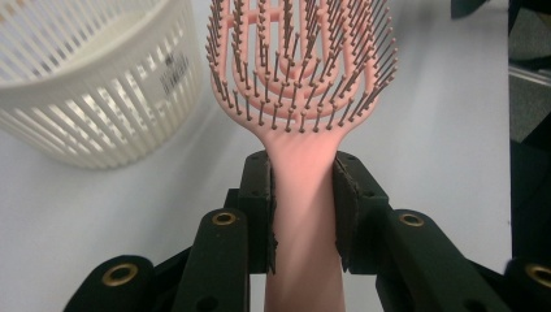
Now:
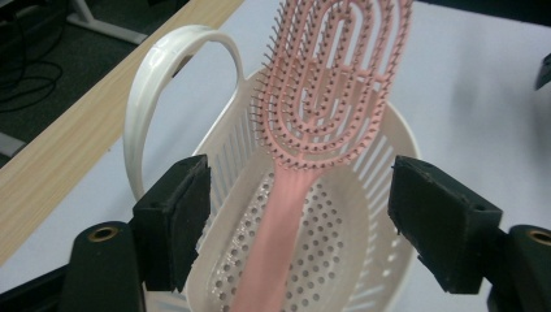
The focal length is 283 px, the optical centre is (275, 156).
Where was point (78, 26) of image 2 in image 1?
out of view
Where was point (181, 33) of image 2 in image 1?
out of view
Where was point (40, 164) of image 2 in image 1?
out of view
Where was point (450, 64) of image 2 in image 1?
out of view
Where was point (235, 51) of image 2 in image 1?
out of view
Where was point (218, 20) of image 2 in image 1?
out of view
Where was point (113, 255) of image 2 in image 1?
on the gripper
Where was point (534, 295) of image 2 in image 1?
on the gripper
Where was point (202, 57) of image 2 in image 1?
out of view
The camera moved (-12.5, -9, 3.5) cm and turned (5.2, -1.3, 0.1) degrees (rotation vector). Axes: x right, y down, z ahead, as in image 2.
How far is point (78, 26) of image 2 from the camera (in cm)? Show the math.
Same point in image 1: out of view, so can't triangulate
Estimated depth: about 147.5 cm
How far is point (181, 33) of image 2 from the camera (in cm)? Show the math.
Same point in image 1: out of view, so can't triangulate
Estimated depth: about 10.4 cm
